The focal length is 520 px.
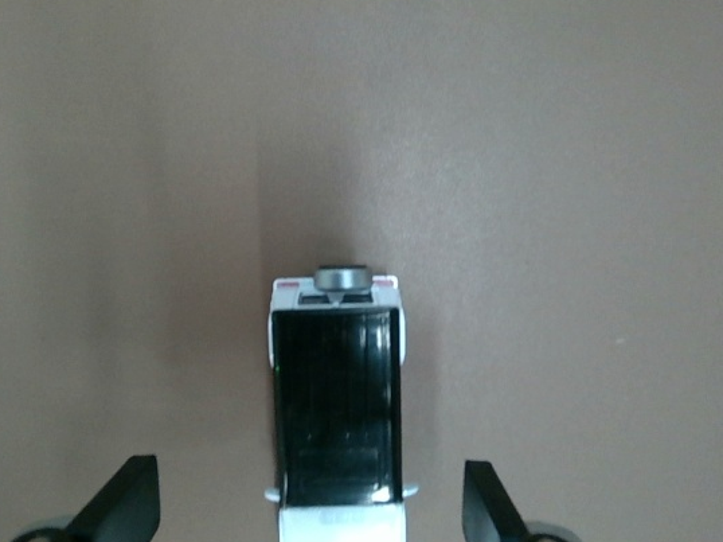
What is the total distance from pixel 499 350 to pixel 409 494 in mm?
75

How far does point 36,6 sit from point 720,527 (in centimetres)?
37.6

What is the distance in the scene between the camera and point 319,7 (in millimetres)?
211

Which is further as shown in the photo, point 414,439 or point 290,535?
point 414,439

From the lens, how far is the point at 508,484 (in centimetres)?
23.4

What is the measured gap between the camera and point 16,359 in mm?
215

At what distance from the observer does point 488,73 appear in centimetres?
21.8

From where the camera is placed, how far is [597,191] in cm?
22.5

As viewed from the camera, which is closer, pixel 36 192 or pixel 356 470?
pixel 356 470

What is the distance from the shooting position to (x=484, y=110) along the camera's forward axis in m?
0.219

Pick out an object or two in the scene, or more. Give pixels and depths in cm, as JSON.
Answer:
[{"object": "jeep", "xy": [336, 429], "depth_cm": 17.9}]

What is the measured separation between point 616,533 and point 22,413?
0.894 ft

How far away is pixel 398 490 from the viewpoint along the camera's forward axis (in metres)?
0.184

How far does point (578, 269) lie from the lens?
8.96 inches

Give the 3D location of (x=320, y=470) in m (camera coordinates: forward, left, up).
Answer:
(0.180, 0.014, -0.070)

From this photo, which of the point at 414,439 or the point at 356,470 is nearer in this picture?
the point at 356,470

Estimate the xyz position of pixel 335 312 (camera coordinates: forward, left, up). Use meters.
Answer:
(0.175, 0.009, -0.014)

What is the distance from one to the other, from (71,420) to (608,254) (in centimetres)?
24.3
